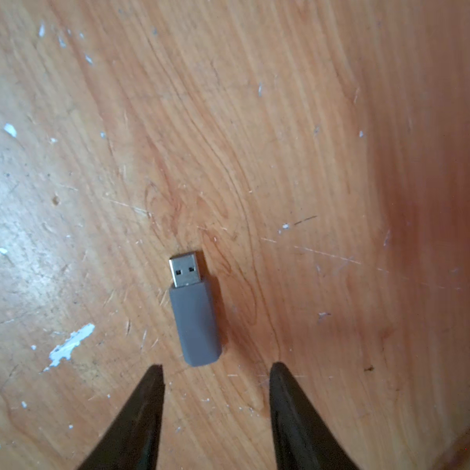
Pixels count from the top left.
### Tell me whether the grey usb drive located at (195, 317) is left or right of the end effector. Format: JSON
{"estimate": "left"}

